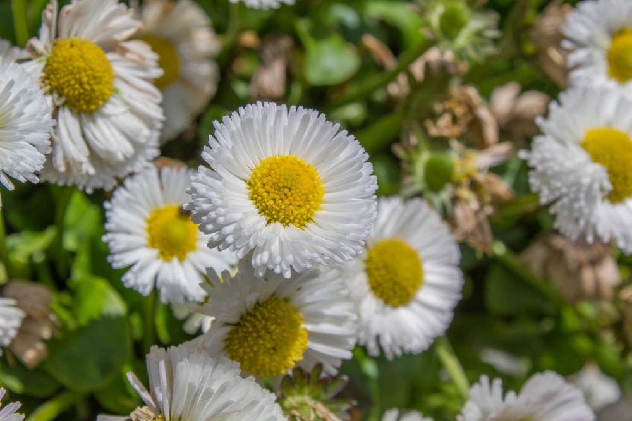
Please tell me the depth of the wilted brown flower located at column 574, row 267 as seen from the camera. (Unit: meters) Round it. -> 0.15 m
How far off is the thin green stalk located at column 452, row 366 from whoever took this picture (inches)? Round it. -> 6 in
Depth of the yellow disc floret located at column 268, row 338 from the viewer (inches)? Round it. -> 4 in
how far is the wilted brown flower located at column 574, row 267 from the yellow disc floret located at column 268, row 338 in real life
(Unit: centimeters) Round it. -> 6 cm
